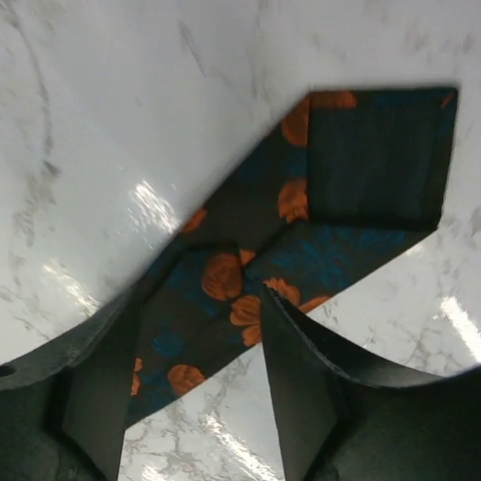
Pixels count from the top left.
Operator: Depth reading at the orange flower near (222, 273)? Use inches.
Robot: 7.6 inches
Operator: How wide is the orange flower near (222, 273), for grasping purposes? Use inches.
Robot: 0.7 inches
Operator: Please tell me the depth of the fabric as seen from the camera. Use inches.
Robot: 6.7 inches
